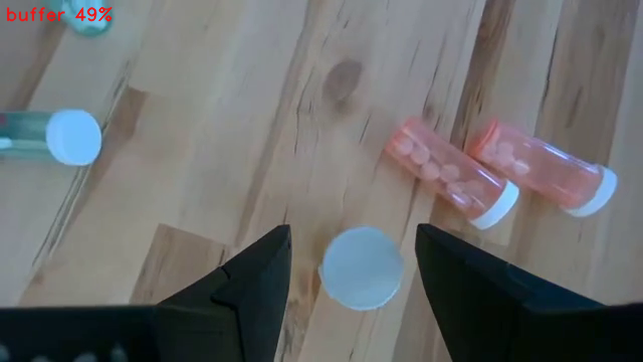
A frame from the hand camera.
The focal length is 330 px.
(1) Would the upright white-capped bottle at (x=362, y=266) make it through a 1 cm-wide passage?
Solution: No.
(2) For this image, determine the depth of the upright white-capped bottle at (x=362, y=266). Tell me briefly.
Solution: Roughly 10.6 cm.
